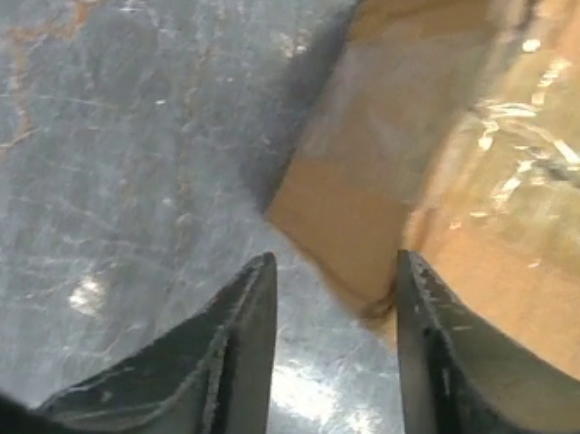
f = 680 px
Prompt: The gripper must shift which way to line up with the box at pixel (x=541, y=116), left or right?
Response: right

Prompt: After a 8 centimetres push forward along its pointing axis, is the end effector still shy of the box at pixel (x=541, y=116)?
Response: no

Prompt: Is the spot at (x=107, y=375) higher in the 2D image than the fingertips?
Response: no

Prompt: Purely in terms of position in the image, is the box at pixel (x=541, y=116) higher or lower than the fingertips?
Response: higher

